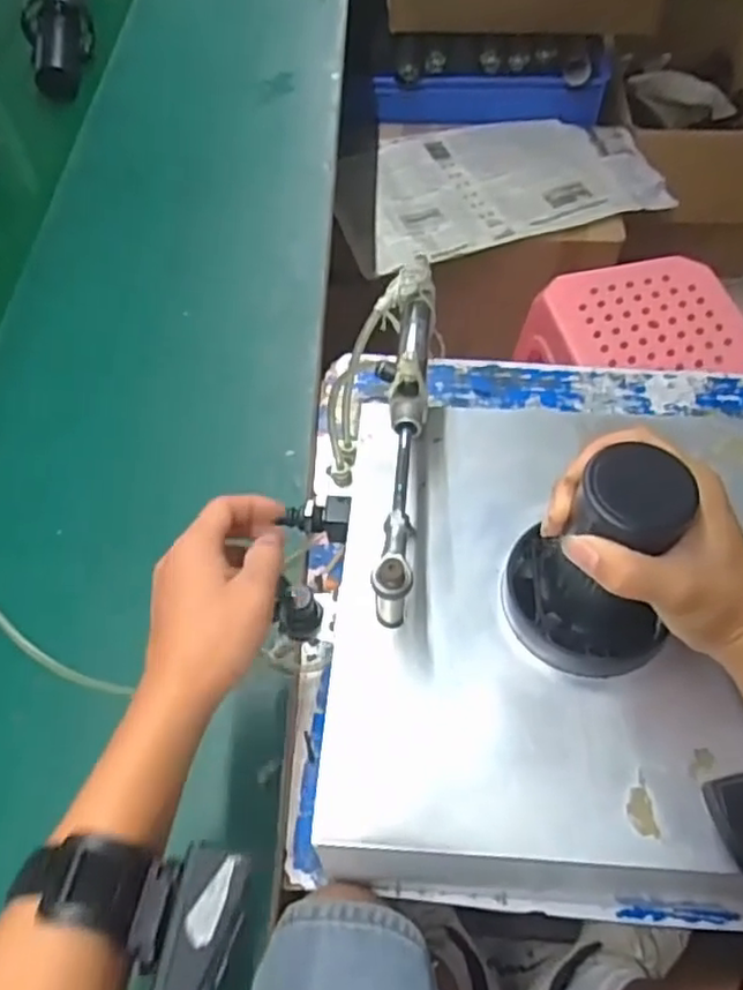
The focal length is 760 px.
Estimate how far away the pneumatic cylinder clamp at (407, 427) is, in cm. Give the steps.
Edges: (418, 260), (387, 627)
Real span: about 22.8 cm
Apparent span = sqrt((418 - 387)^2 + (627 - 260)^2) = 368 px
Distance = focal length * real span / apparent span = 760 * 22.8 / 368 = 47.1 cm
